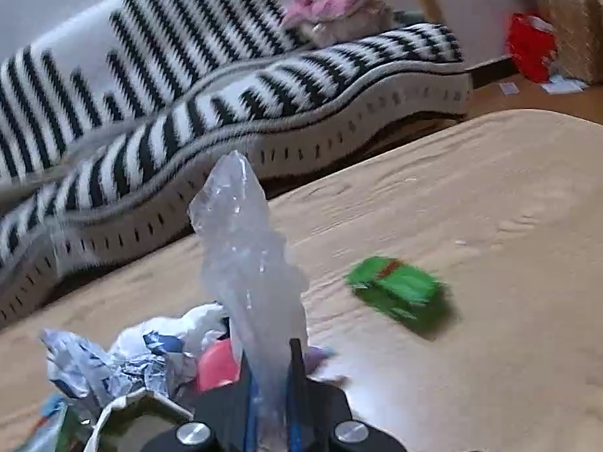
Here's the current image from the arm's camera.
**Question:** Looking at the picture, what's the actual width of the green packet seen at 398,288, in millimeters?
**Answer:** 39 millimeters

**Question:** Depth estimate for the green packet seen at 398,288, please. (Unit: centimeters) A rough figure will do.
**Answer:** 25 centimeters

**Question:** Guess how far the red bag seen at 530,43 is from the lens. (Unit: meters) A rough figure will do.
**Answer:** 1.49 meters

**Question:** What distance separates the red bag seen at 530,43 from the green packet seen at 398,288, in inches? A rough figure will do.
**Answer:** 80 inches

